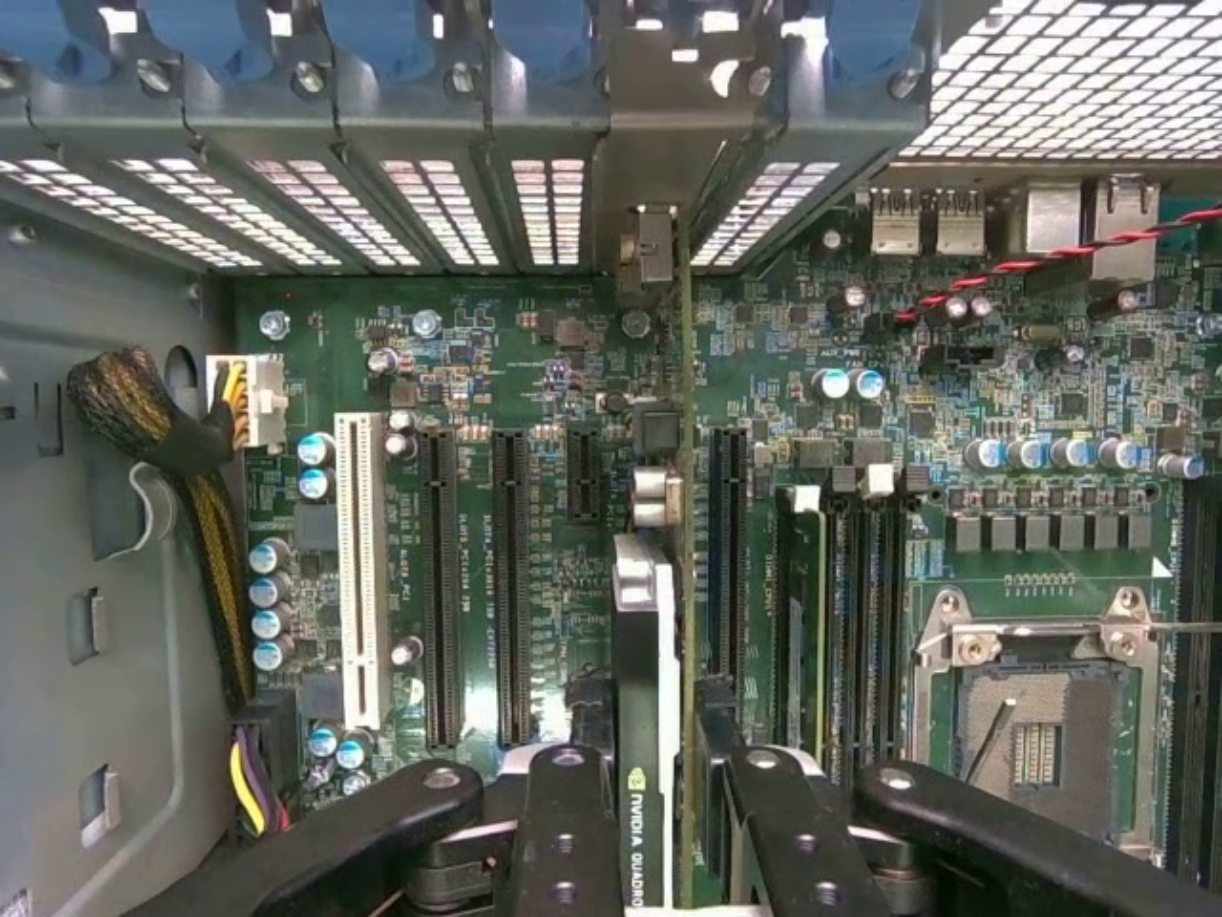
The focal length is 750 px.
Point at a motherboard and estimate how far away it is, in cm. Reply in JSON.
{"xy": [936, 505], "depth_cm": 21.9}
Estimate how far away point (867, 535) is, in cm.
21.4
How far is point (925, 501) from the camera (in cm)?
21.8
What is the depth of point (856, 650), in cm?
21.8
